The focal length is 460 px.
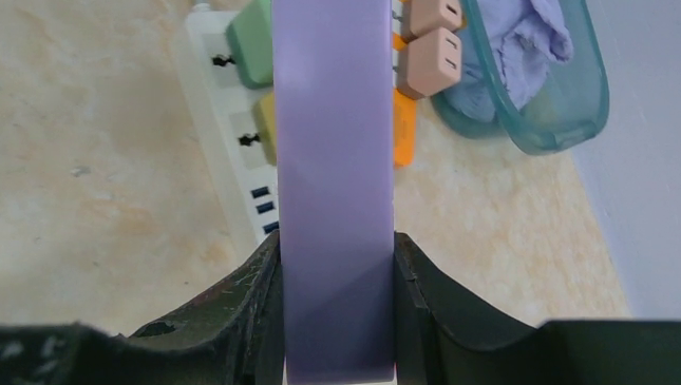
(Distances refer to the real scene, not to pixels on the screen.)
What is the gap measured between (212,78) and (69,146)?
8.2 centimetres

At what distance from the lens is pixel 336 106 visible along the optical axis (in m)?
0.116

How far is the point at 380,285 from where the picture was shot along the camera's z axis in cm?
12.0

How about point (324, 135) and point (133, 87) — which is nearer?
point (324, 135)

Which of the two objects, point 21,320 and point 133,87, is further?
point 133,87

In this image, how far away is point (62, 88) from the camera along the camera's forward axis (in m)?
0.242

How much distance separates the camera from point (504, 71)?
453mm

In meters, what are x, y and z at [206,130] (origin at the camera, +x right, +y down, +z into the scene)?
(-0.079, -0.037, 0.272)

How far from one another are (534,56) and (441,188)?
0.175 m

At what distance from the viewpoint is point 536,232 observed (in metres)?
0.509

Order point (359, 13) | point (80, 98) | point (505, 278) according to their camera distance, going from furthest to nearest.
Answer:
point (505, 278) > point (80, 98) > point (359, 13)

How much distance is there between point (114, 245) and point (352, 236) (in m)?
0.176

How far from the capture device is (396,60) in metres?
0.363

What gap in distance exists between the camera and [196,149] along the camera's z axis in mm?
281

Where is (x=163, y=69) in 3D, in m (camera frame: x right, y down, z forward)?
(-0.107, -0.075, 0.277)

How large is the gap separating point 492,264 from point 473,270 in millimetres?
32

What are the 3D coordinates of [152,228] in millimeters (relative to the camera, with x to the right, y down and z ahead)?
(-104, 20, 258)

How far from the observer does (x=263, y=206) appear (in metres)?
0.269

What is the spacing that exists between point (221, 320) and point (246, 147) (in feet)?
0.652

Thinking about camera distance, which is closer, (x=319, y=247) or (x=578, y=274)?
(x=319, y=247)

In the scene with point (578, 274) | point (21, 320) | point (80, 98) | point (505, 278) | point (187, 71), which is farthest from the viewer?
point (578, 274)

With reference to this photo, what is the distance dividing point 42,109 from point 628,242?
26.74 inches

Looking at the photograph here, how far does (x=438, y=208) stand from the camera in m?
0.412
